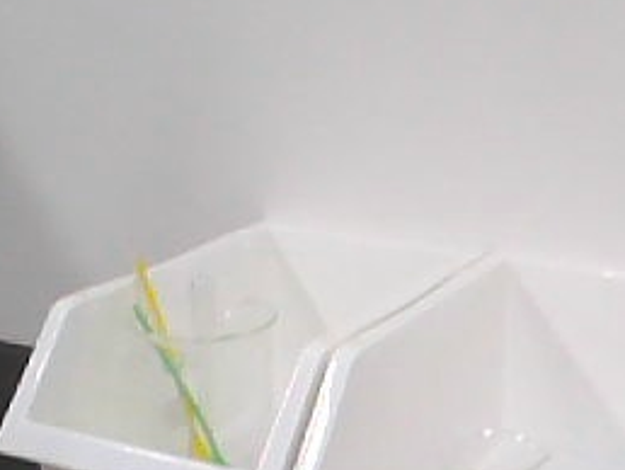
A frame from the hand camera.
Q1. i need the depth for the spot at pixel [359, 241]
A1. 72.7cm

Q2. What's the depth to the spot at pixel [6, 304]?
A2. 88.8cm

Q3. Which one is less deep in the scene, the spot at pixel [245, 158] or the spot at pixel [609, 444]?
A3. the spot at pixel [609, 444]

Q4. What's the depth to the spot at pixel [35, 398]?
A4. 58.0cm

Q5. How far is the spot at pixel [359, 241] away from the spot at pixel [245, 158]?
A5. 9.1cm

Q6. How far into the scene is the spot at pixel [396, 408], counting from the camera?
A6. 55.6cm

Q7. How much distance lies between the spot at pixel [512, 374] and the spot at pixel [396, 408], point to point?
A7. 13.3cm

